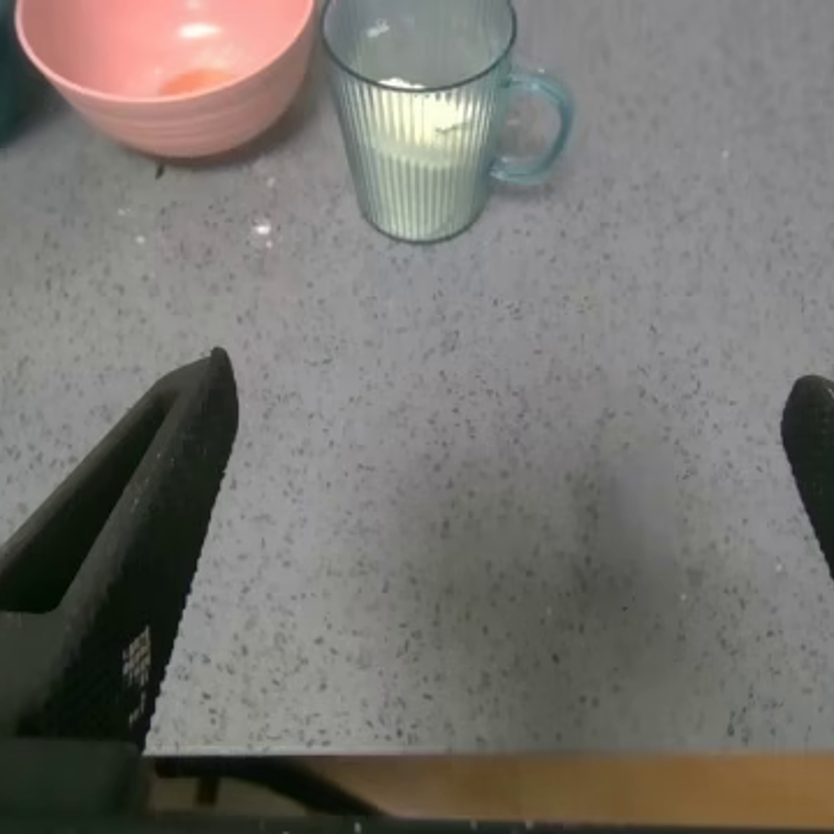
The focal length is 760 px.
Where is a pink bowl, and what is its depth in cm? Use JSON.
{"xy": [177, 70], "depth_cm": 44.3}
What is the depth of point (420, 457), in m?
0.351
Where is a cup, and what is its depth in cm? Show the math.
Position in the image: (429, 56)
Edges: (343, 130), (555, 80)
Apparent size = √((555 - 343)² + (130 - 80)²) = 218 px
Real size ≈ 9.6 cm
Distance from the camera = focal length × real size / apparent size = 760 × 9.6 / 218 = 33.5 cm
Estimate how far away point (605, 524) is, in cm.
33.8
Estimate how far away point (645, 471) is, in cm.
34.9
